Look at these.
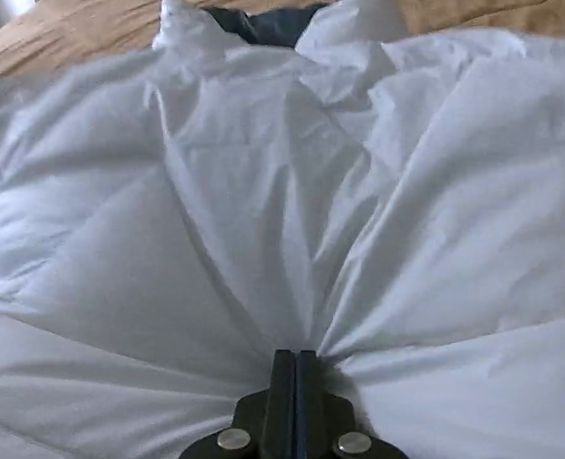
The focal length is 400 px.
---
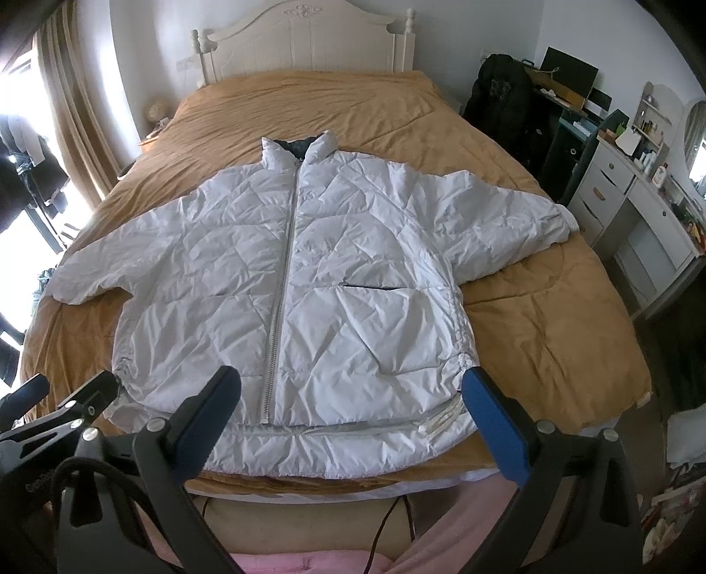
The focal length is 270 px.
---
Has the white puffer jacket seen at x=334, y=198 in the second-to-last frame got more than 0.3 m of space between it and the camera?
No.
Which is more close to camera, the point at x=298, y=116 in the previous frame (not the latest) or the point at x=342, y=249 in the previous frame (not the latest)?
The closer one is the point at x=342, y=249 in the previous frame (not the latest).
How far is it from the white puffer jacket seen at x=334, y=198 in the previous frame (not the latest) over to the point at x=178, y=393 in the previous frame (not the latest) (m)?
Somewhere around 0.084 m.
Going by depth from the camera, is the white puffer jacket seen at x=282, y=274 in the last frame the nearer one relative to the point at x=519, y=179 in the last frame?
Yes.
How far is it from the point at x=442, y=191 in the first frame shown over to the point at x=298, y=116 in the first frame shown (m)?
~0.065 m
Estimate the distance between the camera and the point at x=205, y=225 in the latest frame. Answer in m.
The depth is 0.470 m.
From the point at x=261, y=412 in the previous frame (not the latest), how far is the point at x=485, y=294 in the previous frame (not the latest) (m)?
roughly 0.072 m
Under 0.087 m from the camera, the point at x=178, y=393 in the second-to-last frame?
No.
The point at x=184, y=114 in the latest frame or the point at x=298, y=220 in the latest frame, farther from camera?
The more distant is the point at x=184, y=114 in the latest frame.
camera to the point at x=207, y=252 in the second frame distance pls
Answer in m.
About 0.429 m.
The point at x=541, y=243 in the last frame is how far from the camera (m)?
The point at x=541, y=243 in the last frame sits about 0.445 m away.
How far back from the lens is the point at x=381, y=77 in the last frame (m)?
About 1.250 m.
